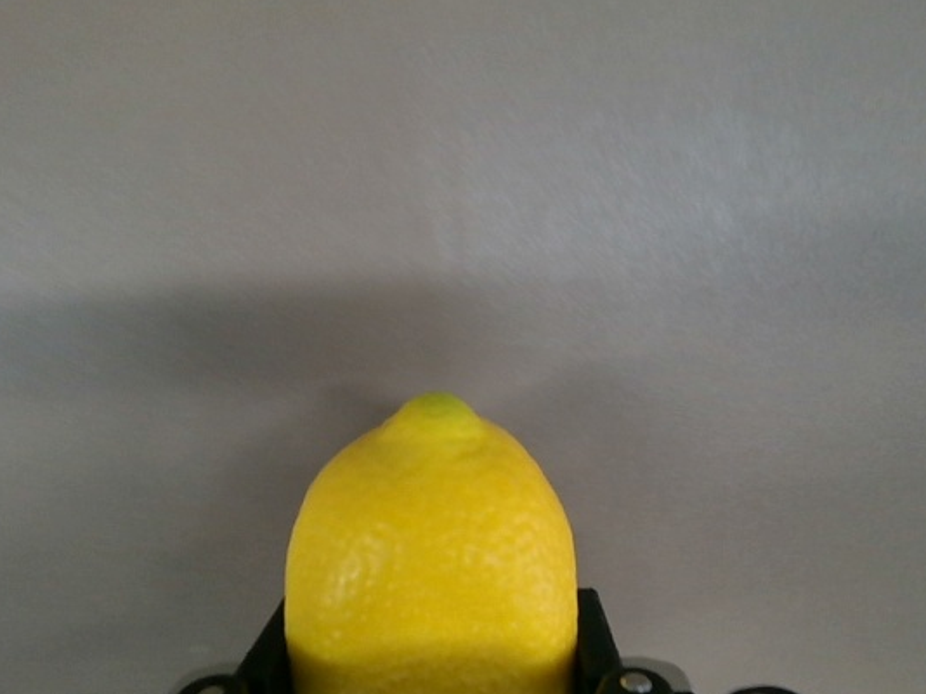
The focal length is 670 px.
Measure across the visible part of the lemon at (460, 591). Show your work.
Actual size ~ 5.4 cm
Edges: (286, 591), (574, 591)
Apparent size = 574 - 286 = 288 px
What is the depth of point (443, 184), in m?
0.18
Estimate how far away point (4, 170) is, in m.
0.18
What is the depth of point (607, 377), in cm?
19.1
